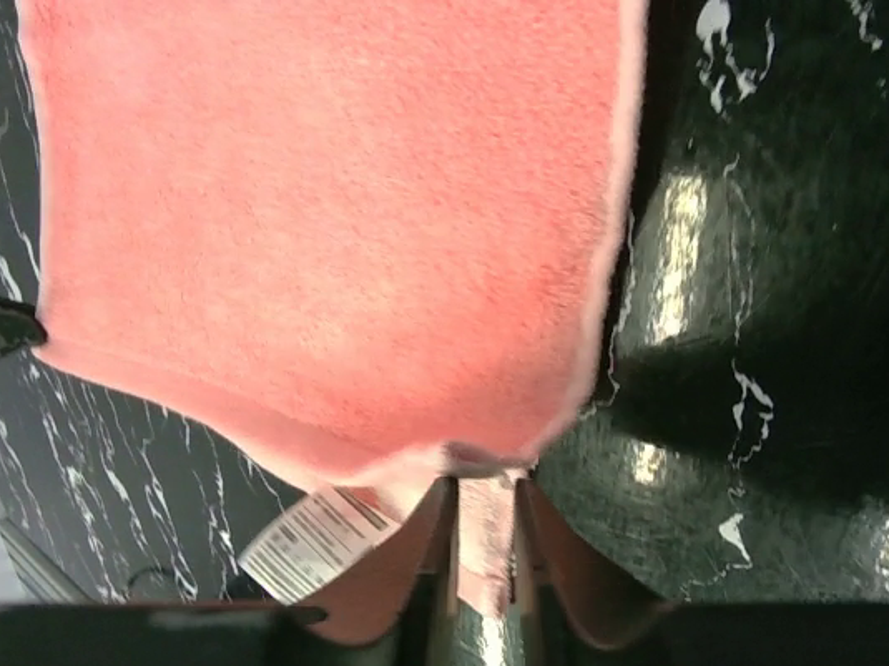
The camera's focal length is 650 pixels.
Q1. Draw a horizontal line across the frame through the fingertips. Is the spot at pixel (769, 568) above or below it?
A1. The spot at pixel (769, 568) appears below the fingertips in the frame.

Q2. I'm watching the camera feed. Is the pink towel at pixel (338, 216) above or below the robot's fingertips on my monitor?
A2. The pink towel at pixel (338, 216) appears above the robot's fingertips in the camera image.

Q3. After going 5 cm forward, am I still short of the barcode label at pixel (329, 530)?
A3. No

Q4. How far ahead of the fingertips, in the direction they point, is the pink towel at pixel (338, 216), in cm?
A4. Still 7.3 cm.

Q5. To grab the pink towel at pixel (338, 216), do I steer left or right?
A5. Looks like left.

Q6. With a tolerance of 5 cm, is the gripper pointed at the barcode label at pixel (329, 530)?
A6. No

